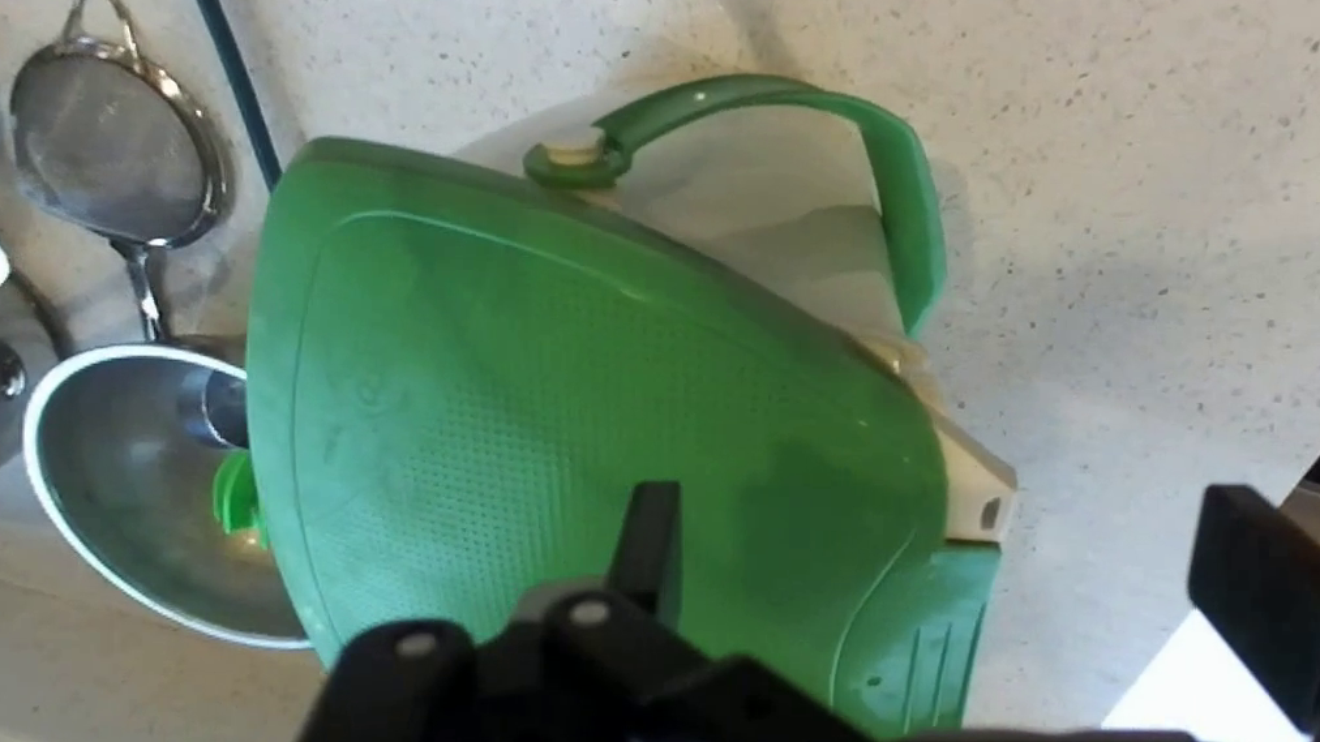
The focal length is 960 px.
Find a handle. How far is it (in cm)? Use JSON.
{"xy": [582, 161], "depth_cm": 23.1}
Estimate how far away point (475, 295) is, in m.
0.216
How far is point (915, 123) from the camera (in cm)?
41.3
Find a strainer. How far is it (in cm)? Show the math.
Pixel: (118, 150)
Endpoints: (58, 216), (194, 100)
Apparent span = √((194 - 58)² + (216 - 100)²) = 179 px
Physical span ≈ 8.6 cm
Distance = focal length × physical span / apparent span = 960 × 8.6 / 179 = 46.1 cm
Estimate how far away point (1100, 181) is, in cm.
41.8
